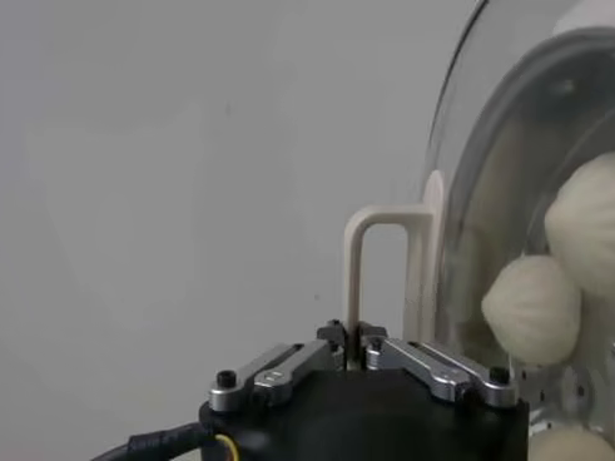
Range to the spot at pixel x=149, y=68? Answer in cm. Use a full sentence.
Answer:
The spot at pixel x=149, y=68 lies at roughly 50.1 cm from the camera.
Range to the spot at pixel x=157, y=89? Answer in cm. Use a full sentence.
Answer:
The spot at pixel x=157, y=89 lies at roughly 50.5 cm from the camera.
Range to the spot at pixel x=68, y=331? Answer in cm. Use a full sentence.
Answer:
The spot at pixel x=68, y=331 lies at roughly 55.2 cm from the camera.
